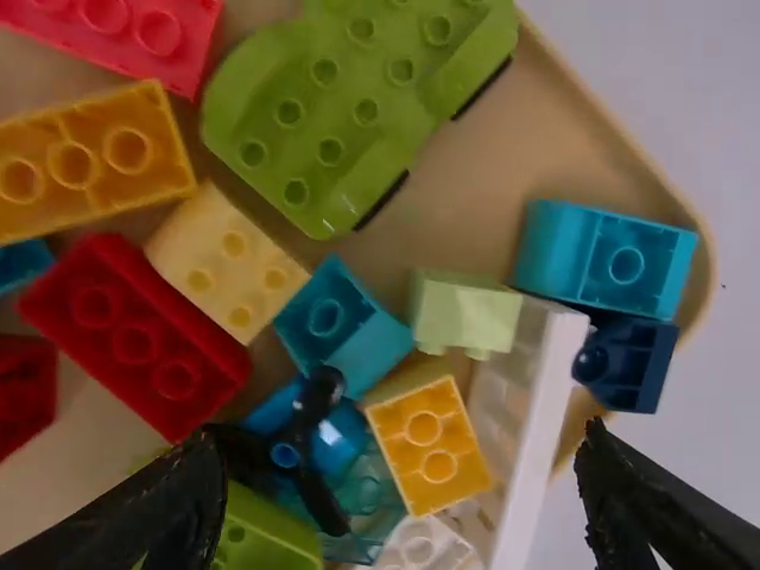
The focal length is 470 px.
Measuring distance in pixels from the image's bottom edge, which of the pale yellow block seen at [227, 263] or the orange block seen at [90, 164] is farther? The orange block.
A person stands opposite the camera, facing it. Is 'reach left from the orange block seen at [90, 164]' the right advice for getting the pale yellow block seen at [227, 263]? Yes.
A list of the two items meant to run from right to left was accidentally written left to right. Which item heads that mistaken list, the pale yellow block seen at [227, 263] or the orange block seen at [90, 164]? The orange block.
